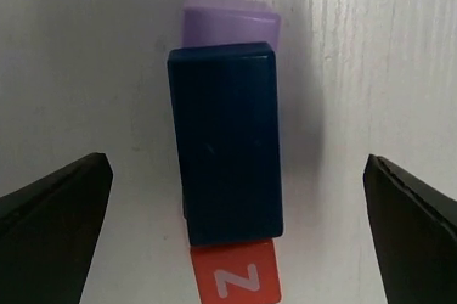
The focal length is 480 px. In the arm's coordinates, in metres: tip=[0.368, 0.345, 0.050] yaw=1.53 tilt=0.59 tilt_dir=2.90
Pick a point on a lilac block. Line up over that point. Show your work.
Lilac block: at (214, 21)
Spot straight below the gripper: (236, 165)
Error right in the picture ≈ -0.006 m
Error up in the picture ≈ 0.045 m
Picture right, in the arm's axes = (cos(yaw), sin(yaw)) = (cos(1.53), sin(1.53)) = (0.041, 0.999)
Picture up, in the arm's axes = (-sin(yaw), cos(yaw)) = (-0.999, 0.041)
Move = error right * picture right + error up * picture up = -0.006 * (0.041, 0.999) + 0.045 * (-0.999, 0.041) = (-0.045, -0.004) m
Goal = tip + move = (0.368, 0.345) + (-0.045, -0.004) = (0.323, 0.341) m
Length of the move = sqrt((-0.045)^2 + (-0.004)^2) = 0.045 m
Already lined up (within 0.02 m)? 0.045 >= 0.02, so no
